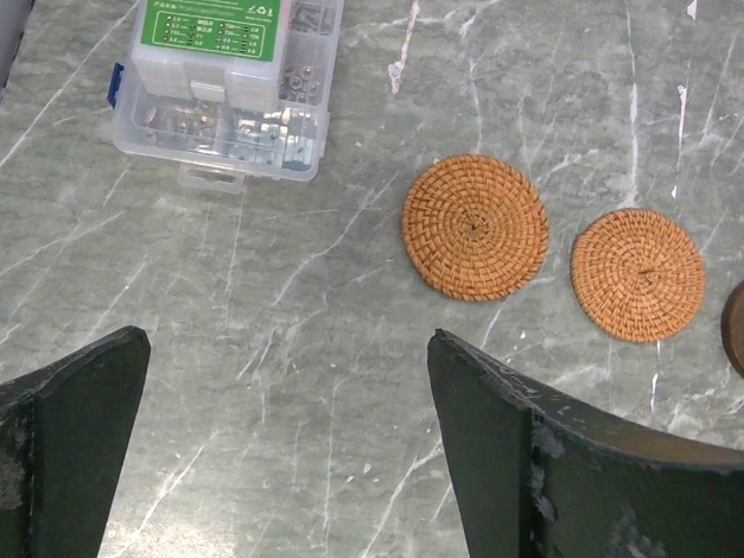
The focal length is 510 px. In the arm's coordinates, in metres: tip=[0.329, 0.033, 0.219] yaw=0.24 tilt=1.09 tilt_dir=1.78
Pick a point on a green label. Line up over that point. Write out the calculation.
Green label: at (214, 20)
Where the gripper would land: (275, 361)
Offset right in the image ~ -0.041 m
Offset up in the image ~ 0.188 m
Image right, in the arm's axes = (cos(yaw), sin(yaw)) = (cos(0.24), sin(0.24)) = (0.971, 0.238)
Image up, in the arm's axes = (-sin(yaw), cos(yaw)) = (-0.238, 0.971)
Move = offset right * image right + offset up * image up = -0.041 * (0.971, 0.238) + 0.188 * (-0.238, 0.971) = (-0.085, 0.173) m
New position = tip + move = (0.329, 0.033) + (-0.085, 0.173) = (0.244, 0.206) m
Distance to move = sqrt((-0.085)**2 + 0.173**2) = 0.193 m
Lined up before the move (within 0.02 m)? 0.193 >= 0.02, so no
